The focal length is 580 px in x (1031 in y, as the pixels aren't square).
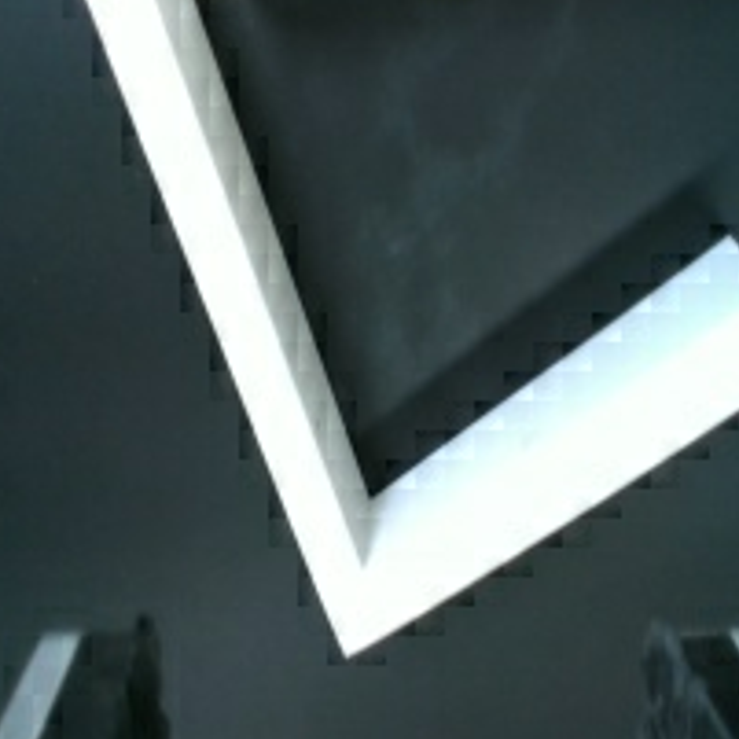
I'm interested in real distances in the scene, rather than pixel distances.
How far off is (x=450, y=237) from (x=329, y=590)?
0.092 m

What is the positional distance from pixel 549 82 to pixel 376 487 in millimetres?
115

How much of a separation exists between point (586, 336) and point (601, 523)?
0.169 ft

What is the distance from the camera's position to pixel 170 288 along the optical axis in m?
0.239

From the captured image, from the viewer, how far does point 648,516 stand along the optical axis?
0.246 meters

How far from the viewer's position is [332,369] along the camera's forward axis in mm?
240

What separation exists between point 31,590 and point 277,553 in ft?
0.415

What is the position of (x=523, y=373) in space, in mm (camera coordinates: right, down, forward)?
(62, 1, 233)

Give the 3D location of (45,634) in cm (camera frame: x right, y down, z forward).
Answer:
(-16.3, 7.5, 29.2)

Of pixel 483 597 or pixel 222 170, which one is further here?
pixel 483 597

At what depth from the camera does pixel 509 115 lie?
0.687 ft

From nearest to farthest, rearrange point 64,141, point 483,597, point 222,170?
point 222,170
point 64,141
point 483,597

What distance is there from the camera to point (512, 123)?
0.210 meters

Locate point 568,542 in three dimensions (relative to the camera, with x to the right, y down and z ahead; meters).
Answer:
(0.086, 0.042, 0.253)

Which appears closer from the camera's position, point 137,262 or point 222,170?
point 222,170

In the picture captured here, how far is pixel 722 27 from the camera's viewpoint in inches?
7.74

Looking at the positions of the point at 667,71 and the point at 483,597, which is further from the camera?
the point at 483,597

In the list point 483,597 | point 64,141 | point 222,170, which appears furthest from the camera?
point 483,597

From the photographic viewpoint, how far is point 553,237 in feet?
0.718

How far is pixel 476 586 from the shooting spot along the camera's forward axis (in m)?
0.263

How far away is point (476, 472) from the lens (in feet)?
0.732

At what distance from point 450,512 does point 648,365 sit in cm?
7.5

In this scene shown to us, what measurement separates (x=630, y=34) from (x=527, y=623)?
0.478ft
